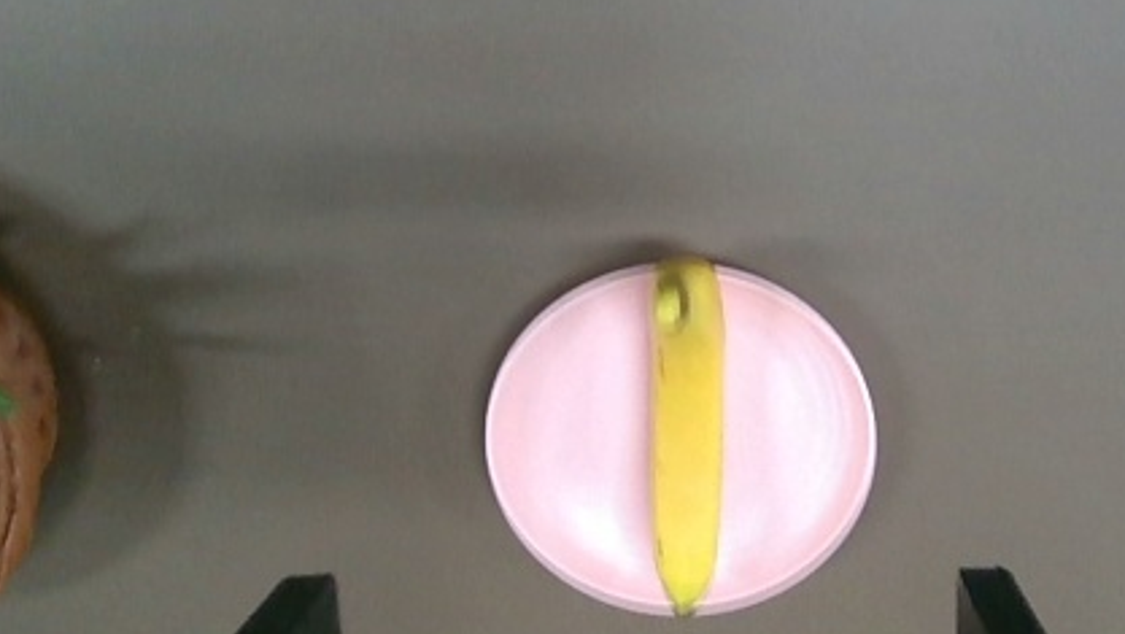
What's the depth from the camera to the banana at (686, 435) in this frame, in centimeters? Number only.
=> 50.5
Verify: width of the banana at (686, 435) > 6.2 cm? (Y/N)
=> N
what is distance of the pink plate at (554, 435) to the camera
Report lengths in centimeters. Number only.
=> 54.1
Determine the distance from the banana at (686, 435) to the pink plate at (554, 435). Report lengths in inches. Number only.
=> 3.1
